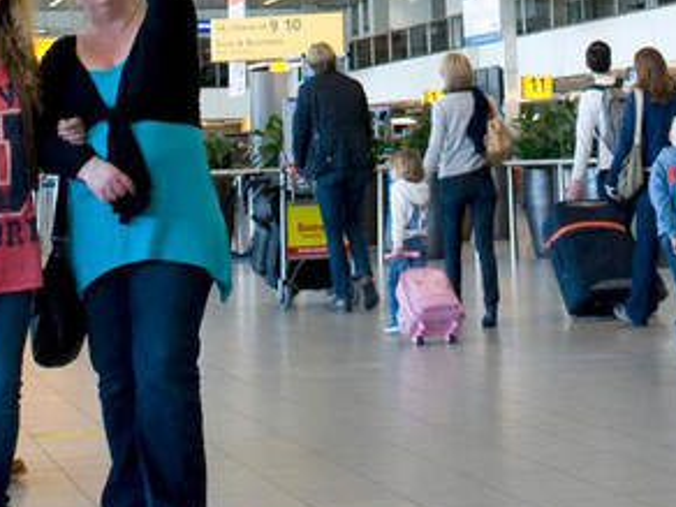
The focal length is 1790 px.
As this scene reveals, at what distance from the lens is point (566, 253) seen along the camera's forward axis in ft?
27.9

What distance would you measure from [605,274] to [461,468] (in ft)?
14.1

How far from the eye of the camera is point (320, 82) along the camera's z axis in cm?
882

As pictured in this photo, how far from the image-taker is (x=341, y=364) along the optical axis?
23.2 ft

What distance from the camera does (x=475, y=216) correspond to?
8816mm

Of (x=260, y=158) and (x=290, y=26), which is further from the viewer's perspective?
(x=290, y=26)

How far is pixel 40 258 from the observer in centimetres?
325

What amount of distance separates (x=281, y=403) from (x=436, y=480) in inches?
68.5

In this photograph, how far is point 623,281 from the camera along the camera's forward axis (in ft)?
27.8

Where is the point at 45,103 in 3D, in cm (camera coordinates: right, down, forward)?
(-53, -27, 329)

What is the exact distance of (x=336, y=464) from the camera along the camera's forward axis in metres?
4.47

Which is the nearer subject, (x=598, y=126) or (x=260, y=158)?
(x=598, y=126)

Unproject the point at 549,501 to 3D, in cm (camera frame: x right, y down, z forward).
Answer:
(45, 53, 379)

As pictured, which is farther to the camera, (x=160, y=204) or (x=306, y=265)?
(x=306, y=265)

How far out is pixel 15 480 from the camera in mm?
4374

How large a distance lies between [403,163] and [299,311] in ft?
4.09

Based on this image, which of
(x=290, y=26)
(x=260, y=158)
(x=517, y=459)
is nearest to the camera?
(x=517, y=459)

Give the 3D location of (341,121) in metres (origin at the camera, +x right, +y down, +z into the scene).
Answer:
(0.02, -0.64, 8.72)

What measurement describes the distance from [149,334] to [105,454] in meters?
1.66

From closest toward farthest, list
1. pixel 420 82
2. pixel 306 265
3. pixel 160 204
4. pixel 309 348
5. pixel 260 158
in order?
pixel 160 204, pixel 309 348, pixel 306 265, pixel 260 158, pixel 420 82

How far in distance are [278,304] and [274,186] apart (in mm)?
851

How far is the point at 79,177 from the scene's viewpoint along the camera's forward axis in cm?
320

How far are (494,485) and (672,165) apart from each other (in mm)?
3781
